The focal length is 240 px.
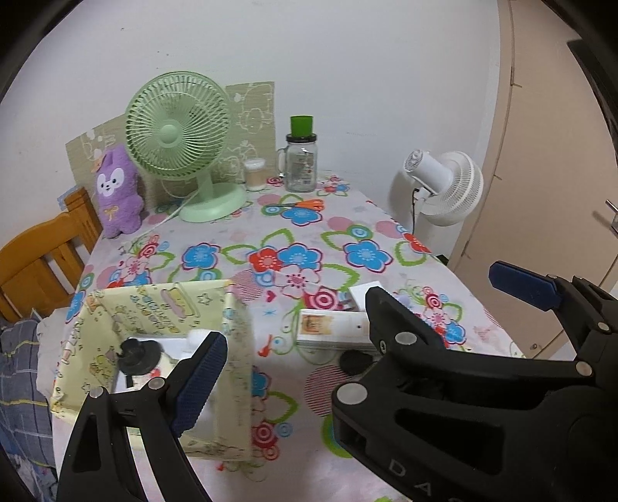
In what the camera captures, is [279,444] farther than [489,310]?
No

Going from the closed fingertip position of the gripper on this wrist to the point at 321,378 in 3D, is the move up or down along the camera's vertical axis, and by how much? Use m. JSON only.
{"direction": "down", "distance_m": 0.082}

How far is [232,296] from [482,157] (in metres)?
1.31

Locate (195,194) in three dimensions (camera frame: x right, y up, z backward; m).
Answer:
(-0.258, 0.170, -0.467)

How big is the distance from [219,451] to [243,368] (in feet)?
0.28

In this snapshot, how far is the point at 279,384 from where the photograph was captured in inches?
9.16

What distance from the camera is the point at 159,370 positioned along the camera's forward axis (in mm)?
213

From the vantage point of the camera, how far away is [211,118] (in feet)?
1.01

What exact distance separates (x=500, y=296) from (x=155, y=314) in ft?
4.83

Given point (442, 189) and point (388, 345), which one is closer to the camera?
point (388, 345)

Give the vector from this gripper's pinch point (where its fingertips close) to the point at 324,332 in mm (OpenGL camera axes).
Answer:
(15, -35, -127)

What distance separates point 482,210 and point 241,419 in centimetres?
135.4

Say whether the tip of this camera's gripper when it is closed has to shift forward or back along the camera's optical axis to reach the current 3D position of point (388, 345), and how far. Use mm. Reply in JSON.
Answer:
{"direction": "back", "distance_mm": 55}

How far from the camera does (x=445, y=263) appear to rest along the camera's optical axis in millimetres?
1370

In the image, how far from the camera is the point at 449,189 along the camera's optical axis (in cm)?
64.8

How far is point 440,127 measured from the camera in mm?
713

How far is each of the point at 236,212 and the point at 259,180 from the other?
126mm

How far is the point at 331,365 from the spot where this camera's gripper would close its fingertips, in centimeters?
14.1

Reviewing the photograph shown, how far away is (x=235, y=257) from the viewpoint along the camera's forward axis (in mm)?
382

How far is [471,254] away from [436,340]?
141.6 centimetres

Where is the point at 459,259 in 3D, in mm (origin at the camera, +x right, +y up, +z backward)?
(904, 66, -1247)

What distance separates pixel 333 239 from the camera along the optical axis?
418 millimetres

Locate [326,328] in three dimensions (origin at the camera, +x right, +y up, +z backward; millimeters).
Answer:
(17, -66, -262)

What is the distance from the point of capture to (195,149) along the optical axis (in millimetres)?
333

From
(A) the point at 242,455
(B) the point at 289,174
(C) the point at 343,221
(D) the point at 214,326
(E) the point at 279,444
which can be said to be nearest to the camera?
(A) the point at 242,455

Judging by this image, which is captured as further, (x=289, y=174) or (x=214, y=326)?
(x=289, y=174)

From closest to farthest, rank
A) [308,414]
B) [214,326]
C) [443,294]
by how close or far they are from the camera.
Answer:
[308,414] < [214,326] < [443,294]
